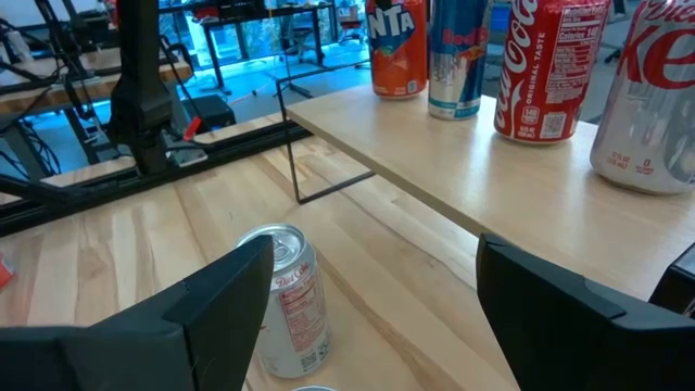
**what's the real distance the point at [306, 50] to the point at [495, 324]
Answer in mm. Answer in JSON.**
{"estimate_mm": 4566}

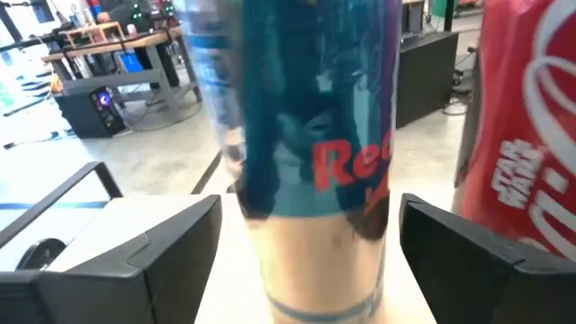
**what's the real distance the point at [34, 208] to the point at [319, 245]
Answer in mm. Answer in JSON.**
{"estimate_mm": 173}

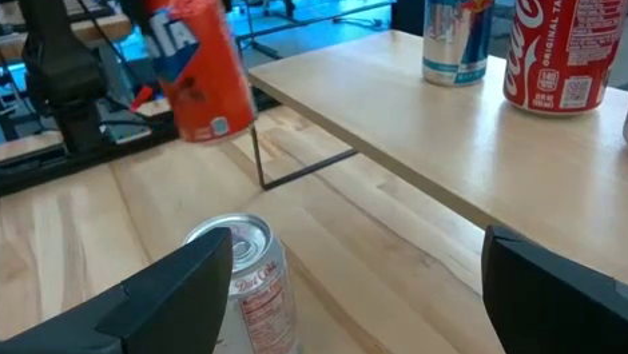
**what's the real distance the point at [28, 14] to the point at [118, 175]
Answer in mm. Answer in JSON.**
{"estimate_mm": 215}

